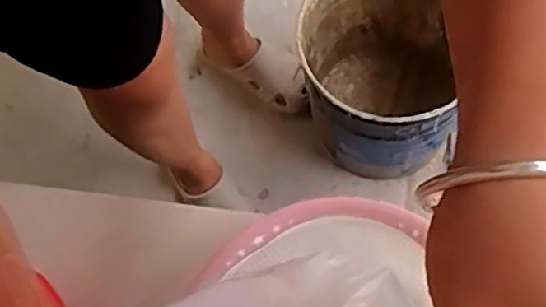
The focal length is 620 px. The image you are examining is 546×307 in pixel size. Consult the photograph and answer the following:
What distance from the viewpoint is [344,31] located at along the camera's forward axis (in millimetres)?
1163

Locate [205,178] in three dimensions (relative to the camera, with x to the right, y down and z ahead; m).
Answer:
(-0.122, 0.044, 1.149)

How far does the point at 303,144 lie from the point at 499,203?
1.061 m

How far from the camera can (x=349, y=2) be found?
1088mm

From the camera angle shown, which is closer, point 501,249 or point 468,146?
point 501,249

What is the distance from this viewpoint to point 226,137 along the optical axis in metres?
1.260

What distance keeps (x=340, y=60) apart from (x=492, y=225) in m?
1.084

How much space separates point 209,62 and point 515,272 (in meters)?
1.155

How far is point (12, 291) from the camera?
0.737 ft

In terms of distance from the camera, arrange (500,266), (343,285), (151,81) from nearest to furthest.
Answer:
(500,266) → (343,285) → (151,81)

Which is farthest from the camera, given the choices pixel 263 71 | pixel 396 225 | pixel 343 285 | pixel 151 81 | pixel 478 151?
pixel 263 71

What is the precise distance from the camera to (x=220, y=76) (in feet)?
4.268

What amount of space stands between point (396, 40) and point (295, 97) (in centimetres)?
23.8

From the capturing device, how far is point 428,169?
3.914 ft

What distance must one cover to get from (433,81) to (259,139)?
0.372 m

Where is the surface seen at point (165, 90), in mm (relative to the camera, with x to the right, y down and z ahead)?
(-144, -86, 854)

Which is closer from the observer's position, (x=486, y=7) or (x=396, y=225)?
(x=486, y=7)

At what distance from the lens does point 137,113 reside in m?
0.862

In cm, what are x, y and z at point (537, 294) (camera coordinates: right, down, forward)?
(8.0, 4.3, 18.5)

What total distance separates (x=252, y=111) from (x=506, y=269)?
1106mm

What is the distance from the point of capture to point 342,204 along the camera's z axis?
563mm

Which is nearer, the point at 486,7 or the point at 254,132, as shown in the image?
the point at 486,7

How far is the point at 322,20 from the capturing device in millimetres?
1081
